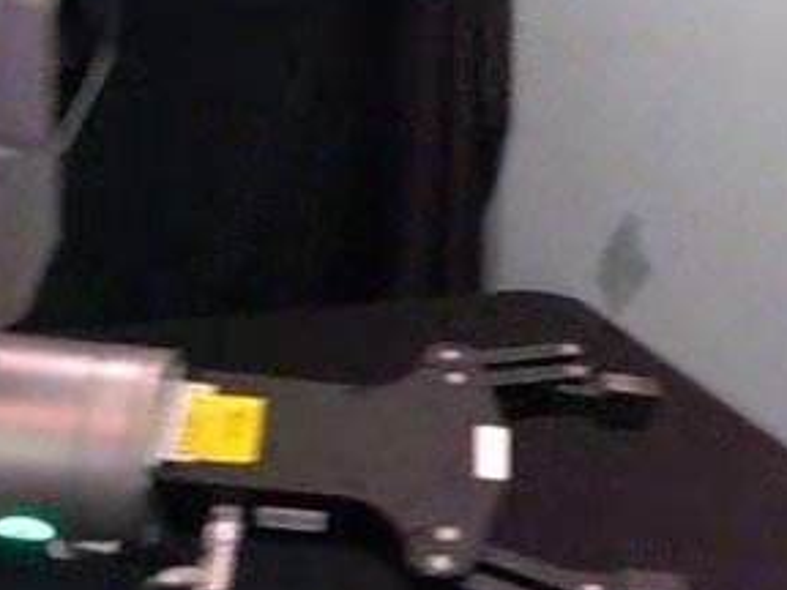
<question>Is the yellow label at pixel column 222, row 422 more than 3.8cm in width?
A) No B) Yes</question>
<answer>A) No</answer>
